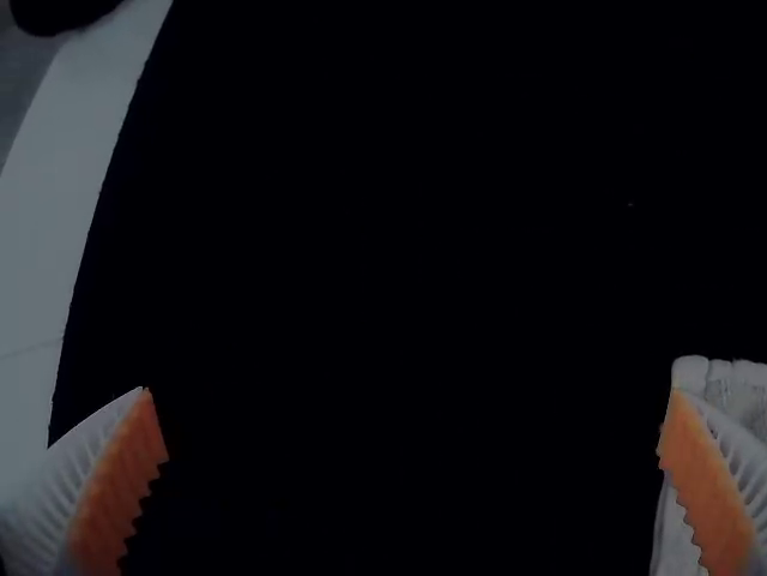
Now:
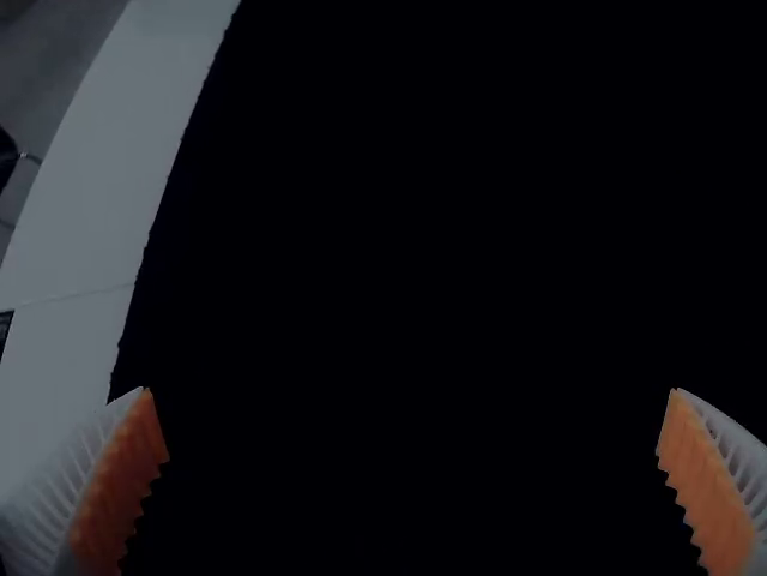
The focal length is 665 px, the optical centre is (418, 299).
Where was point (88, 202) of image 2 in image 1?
[21, 261]
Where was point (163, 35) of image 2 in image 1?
[82, 90]
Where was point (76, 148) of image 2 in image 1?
[9, 208]
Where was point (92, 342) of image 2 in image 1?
[33, 397]
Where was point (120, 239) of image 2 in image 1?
[50, 296]
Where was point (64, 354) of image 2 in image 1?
[9, 410]
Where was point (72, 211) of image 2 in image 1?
[8, 271]
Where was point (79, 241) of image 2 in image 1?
[16, 300]
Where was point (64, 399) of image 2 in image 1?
[13, 452]
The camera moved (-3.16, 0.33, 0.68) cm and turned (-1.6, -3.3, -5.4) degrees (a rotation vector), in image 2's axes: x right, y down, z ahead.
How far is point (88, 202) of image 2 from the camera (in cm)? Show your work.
Same point in image 1: (21, 261)
Lens distortion: too large to triangulate
Depth by eye ≈ 43.8 cm
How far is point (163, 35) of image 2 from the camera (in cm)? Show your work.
Same point in image 1: (82, 90)
Lens distortion: too large to triangulate
Depth by eye ≈ 53.5 cm
